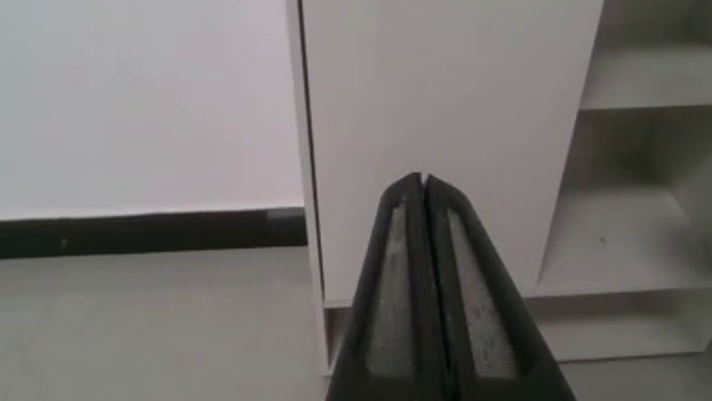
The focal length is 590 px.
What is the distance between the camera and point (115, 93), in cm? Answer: around 77.3 cm
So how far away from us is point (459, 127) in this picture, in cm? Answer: around 53.8 cm
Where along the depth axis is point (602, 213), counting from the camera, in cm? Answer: around 78.3 cm
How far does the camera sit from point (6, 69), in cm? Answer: around 74.9 cm
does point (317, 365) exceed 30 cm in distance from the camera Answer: yes
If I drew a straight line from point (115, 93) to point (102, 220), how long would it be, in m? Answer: around 0.199 m
